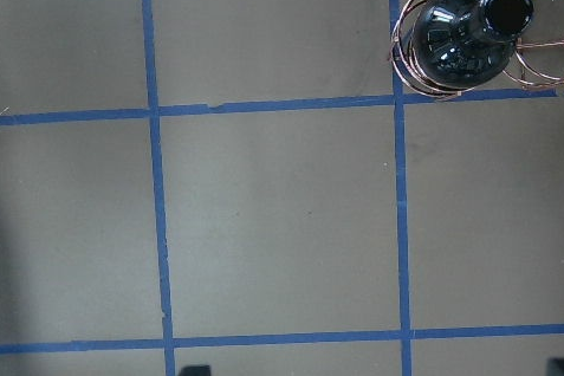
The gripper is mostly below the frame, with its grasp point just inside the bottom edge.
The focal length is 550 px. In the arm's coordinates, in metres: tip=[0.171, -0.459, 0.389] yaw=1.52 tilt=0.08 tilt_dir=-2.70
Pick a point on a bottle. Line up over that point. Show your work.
Bottle: at (454, 17)
Spot straight below the gripper: (362, 218)
Gap right in the picture ≈ 0.060 m
Gap up in the picture ≈ 0.154 m
Picture right, in the arm's axes = (cos(yaw), sin(yaw)) = (cos(1.52), sin(1.52)) = (0.051, 0.999)
Picture up, in the arm's axes = (-sin(yaw), cos(yaw)) = (-0.999, 0.051)
Move = gap right × picture right + gap up × picture up = 0.060 × (0.051, 0.999) + 0.154 × (-0.999, 0.051) = (-0.151, 0.068) m
Goal = tip + move = (0.171, -0.459) + (-0.151, 0.068) = (0.020, -0.391) m
Length of the move = √((-0.151)² + 0.068²) = 0.166 m
Lined up before the move (within 0.02 m)? 0.166 ≥ 0.02, so no
